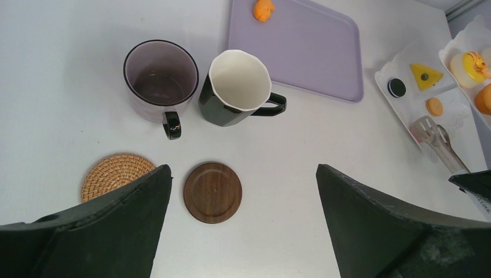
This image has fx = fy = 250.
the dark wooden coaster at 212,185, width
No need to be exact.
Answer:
~9 cm
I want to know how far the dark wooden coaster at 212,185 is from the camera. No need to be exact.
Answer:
~38 cm
